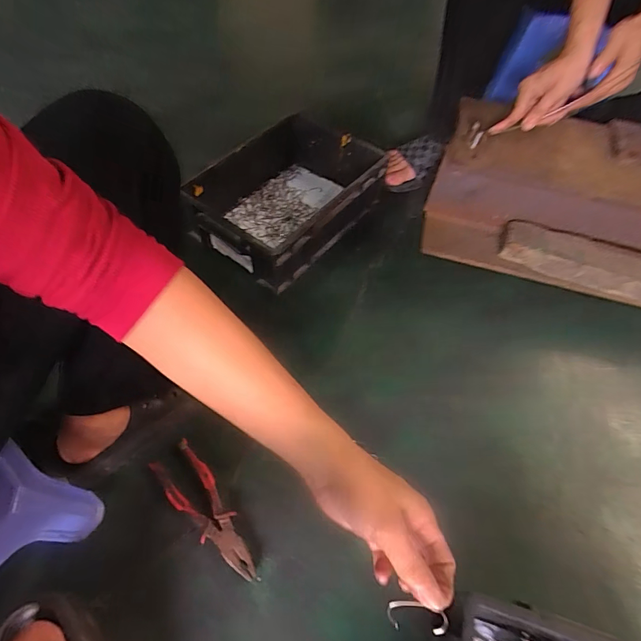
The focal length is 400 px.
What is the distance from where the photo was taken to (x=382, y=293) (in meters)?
0.748

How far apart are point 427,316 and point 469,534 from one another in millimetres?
347

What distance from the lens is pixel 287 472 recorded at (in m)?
0.546

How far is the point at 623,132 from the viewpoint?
0.723 m

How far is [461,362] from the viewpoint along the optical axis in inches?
26.46

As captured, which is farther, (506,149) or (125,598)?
(506,149)

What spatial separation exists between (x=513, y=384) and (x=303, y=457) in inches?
19.46

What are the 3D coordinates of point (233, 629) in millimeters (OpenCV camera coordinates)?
(-107, 379, 472)

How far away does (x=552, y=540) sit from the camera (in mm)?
561

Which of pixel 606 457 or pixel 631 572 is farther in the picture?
pixel 606 457

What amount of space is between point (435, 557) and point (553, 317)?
0.587m

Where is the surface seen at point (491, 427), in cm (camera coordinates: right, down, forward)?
(26.2, 16.5, 62.1)

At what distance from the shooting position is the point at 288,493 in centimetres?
53.5

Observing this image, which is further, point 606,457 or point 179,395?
point 606,457

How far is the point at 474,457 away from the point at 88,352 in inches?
21.02

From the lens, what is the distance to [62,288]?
24.1cm

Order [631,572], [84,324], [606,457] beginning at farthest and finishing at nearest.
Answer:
1. [606,457]
2. [631,572]
3. [84,324]

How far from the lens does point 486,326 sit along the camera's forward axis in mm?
715

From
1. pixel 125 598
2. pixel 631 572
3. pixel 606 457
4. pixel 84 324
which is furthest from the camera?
pixel 606 457

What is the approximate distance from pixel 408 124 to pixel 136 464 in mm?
1016

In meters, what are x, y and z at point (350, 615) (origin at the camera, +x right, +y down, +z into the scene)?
(0.037, 0.364, 0.483)

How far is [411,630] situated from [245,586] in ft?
0.678

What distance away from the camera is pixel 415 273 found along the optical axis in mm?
780
